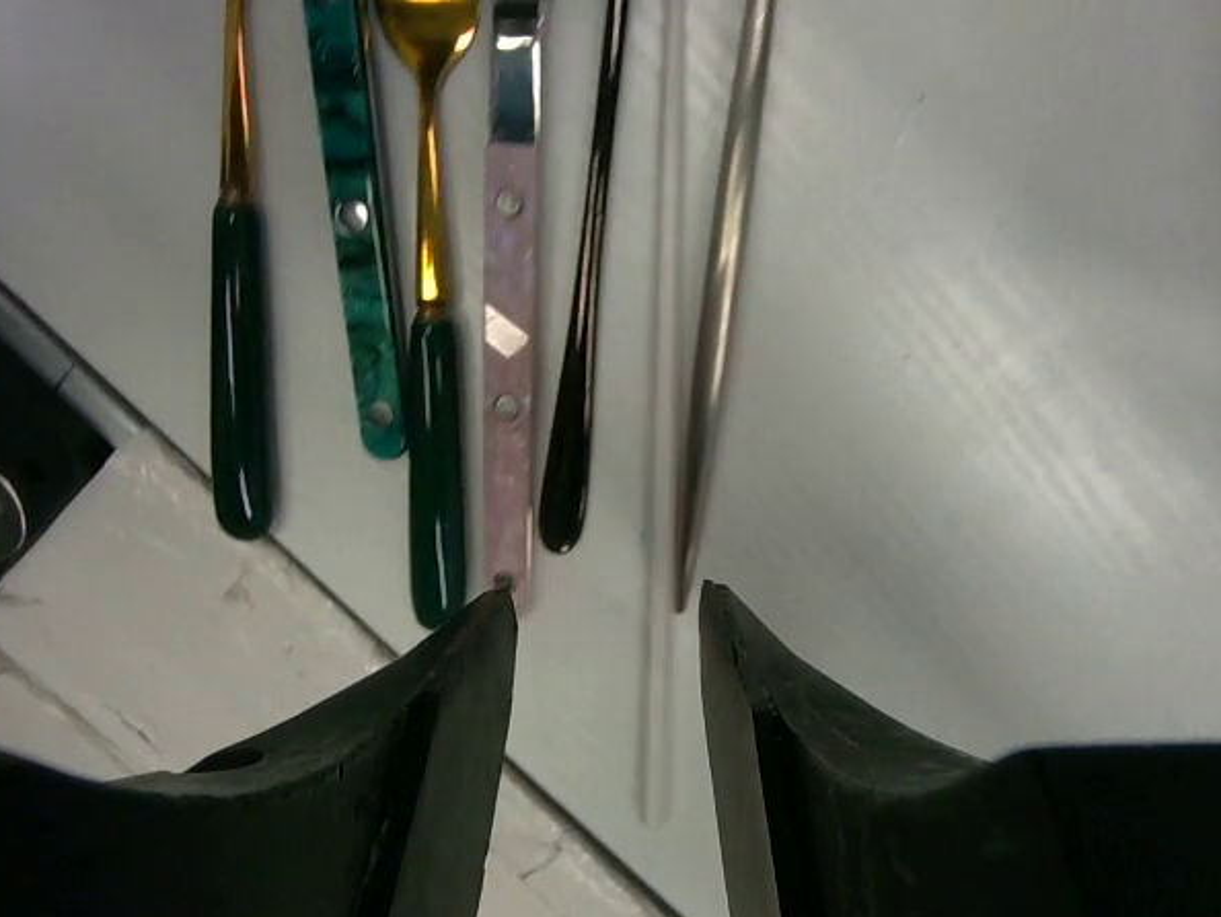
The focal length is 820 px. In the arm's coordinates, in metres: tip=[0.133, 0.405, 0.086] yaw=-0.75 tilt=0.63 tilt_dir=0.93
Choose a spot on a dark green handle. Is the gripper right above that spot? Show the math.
Dark green handle: pixel (241, 375)
Where the gripper would land: (634, 515)
Offset right in the picture ~ -0.095 m
Offset up in the picture ~ 0.037 m
Picture right, in the arm's axes = (cos(yaw), sin(yaw)) = (cos(-0.75), sin(-0.75)) = (0.732, -0.682)
Picture up, in the arm's axes = (-sin(yaw), cos(yaw)) = (0.682, 0.732)
Move = offset right * picture right + offset up * picture up = -0.095 * (0.732, -0.682) + 0.037 * (0.682, 0.732) = (-0.044, 0.092) m
Target = tip + move = (0.133, 0.405) + (-0.044, 0.092) = (0.089, 0.497) m
Length of the move = sqrt((-0.044)**2 + 0.092**2) = 0.102 m
Lined up (within 0.02 m)? 0.102 >= 0.02, so no
